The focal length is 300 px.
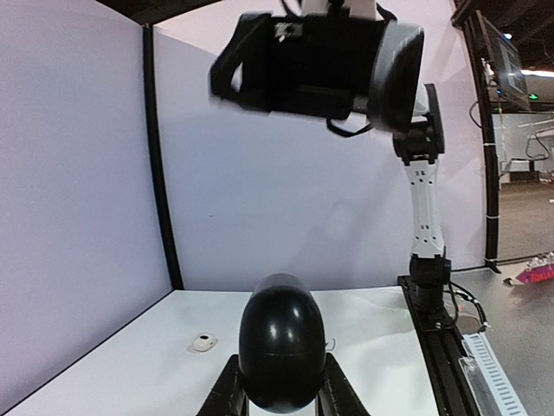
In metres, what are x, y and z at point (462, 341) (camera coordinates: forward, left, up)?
(0.435, -0.356, -0.245)

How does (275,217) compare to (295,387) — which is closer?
(295,387)

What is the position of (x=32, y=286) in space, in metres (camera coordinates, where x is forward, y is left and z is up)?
(0.479, 0.511, -0.165)

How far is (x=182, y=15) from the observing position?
852 millimetres

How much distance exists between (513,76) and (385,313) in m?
0.715

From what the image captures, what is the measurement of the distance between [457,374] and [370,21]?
0.493 meters

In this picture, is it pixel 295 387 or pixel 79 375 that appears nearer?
pixel 295 387

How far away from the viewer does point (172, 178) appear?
951 mm

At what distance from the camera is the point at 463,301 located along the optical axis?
22.42 inches

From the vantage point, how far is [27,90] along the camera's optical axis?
475 mm

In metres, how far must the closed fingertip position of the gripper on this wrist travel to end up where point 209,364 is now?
0.504

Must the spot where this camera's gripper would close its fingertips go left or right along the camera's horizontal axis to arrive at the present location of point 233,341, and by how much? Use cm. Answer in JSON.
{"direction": "left", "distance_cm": 8.4}

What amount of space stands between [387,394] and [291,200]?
0.586m

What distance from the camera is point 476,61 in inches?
24.46

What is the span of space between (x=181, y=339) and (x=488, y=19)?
1077 millimetres

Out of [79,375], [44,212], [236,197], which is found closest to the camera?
[79,375]

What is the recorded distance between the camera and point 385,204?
78.2 cm

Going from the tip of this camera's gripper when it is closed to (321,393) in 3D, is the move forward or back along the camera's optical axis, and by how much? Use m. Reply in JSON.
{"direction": "back", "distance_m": 0.020}

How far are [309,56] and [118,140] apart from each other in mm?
780

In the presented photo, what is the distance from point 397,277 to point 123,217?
818 millimetres

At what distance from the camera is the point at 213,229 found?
36.89 inches

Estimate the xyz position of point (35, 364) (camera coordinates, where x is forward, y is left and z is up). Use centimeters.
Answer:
(43.8, 50.6, -33.3)

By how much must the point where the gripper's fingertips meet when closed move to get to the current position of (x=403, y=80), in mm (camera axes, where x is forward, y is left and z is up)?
(38, -65, 119)

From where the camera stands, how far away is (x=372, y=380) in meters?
0.408

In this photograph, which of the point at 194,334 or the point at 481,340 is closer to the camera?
the point at 481,340

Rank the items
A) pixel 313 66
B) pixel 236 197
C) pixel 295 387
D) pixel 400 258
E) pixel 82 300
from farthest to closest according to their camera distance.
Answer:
pixel 236 197
pixel 400 258
pixel 82 300
pixel 313 66
pixel 295 387

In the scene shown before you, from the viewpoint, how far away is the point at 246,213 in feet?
2.943
